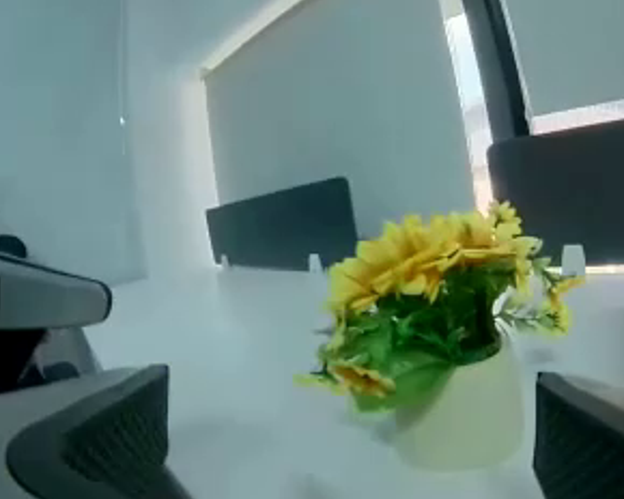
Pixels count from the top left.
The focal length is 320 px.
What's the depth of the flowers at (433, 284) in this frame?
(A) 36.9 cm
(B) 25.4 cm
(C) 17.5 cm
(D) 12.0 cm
C
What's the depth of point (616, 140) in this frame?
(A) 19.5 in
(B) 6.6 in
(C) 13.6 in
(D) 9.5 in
C
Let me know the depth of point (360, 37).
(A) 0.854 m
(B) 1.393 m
A
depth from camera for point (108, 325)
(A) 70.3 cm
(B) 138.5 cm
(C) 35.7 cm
A
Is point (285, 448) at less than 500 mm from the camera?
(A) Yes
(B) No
A
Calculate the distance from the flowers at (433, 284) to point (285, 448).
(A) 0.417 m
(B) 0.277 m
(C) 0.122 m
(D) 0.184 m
D
